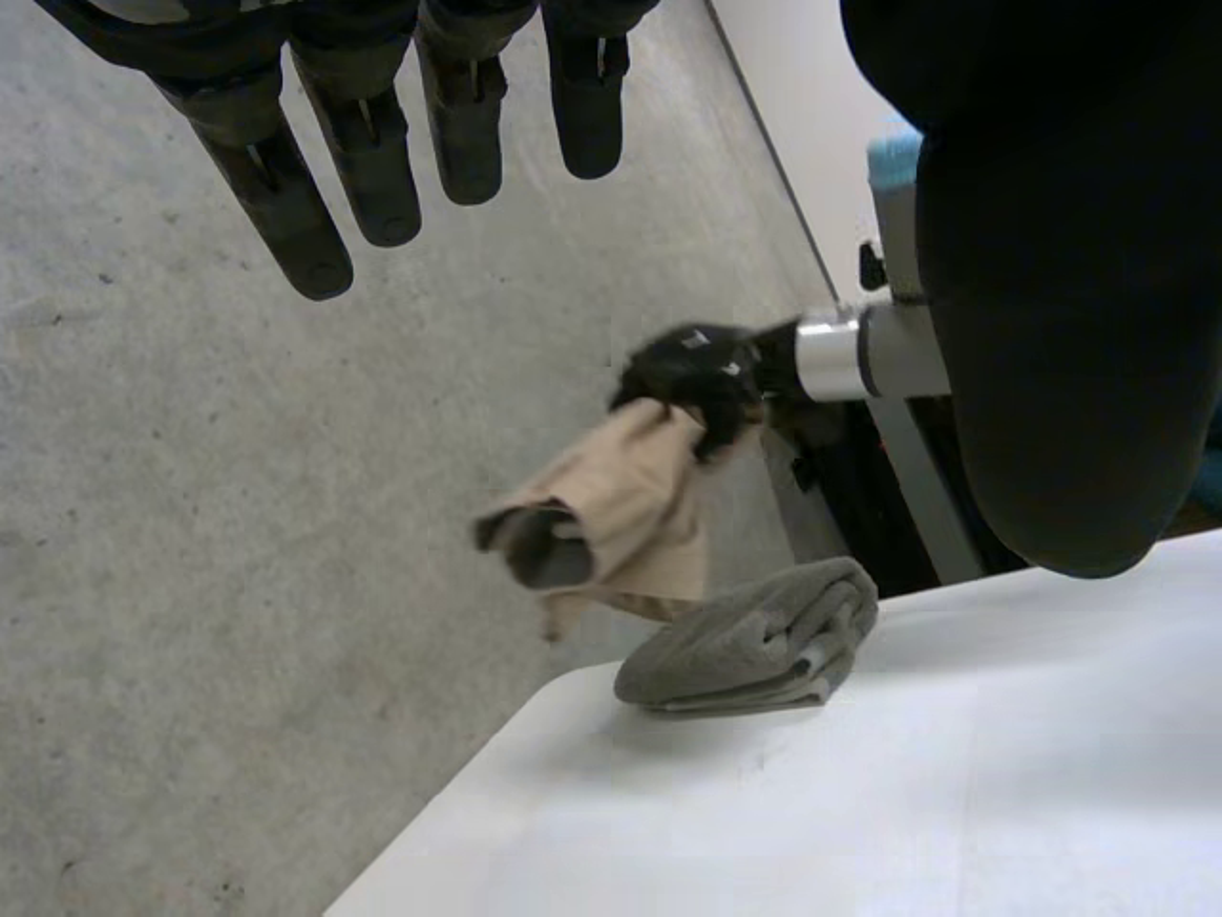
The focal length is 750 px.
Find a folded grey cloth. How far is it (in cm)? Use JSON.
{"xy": [758, 640], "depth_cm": 60.4}
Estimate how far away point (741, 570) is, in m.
1.496
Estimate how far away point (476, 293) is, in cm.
109.7
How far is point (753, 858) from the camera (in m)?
0.466
